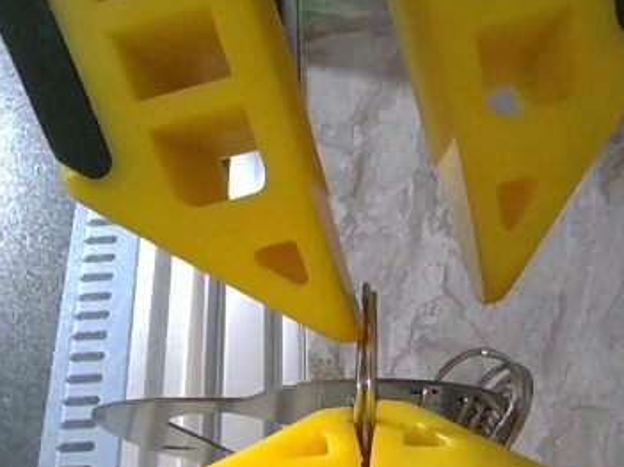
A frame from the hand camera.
Operator: What is the depth value of pixel (278, 226), in millimetres?
Robot: ~80 mm
Operator: Pixel (573, 302) — depth, in millimetres?
Robot: ~348 mm
Operator: Would you say pixel (153, 196) lies more than 200 mm from where the camera is? (Y/N)
Robot: N
Operator: What's the camera's distance to pixel (260, 29), in millimetres?
Robot: ~75 mm
Operator: Please compute the straight-line distance between pixel (260, 29) and pixel (539, 428). Use millimetres.
Robot: ~298 mm
Operator: So is pixel (82, 32) further from the camera than 32 mm, would you say? (Y/N)
Robot: Y
Operator: Identify the one closer to the camera: pixel (304, 281) or pixel (539, 428).
Robot: pixel (304, 281)
Operator: Length of the straight line joining pixel (304, 281) and pixel (82, 32), in millimetres?
Robot: ~37 mm
